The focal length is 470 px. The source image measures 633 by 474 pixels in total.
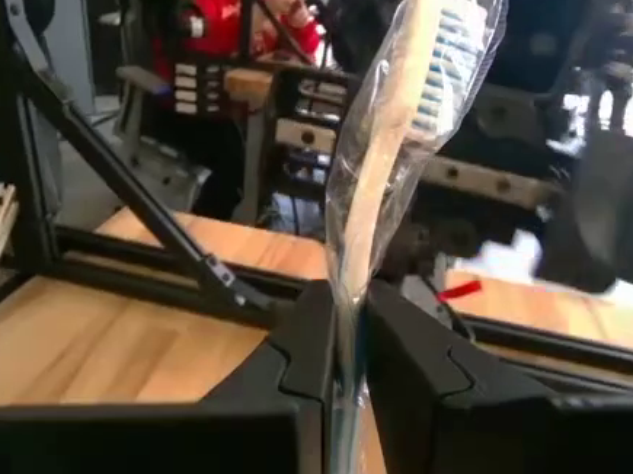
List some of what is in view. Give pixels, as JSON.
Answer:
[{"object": "handle", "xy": [344, 329]}, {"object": "plastic-wrapped blue-white toothbrush", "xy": [408, 98]}]

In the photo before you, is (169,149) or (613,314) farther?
(169,149)

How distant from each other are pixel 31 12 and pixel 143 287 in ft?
0.919

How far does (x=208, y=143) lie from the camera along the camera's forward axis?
1676 mm

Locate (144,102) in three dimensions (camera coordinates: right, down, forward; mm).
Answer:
(-636, -499, 1726)

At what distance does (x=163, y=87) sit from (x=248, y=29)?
1.159ft

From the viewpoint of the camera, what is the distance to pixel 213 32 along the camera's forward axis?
144.6 cm

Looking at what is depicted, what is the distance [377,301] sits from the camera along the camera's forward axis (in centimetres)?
9.2

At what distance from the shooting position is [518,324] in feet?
1.615

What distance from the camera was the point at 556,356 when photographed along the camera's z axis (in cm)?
46.6

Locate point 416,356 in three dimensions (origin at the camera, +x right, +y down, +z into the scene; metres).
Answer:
(0.015, 0.018, 0.070)

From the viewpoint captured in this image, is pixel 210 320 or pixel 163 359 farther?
pixel 210 320

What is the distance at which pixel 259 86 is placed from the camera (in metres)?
1.404

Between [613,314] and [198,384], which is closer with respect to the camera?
[198,384]

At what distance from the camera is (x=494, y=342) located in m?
0.471

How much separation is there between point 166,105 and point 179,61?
186mm

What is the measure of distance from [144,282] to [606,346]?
0.475 m

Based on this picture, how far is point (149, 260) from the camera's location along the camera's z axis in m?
0.525
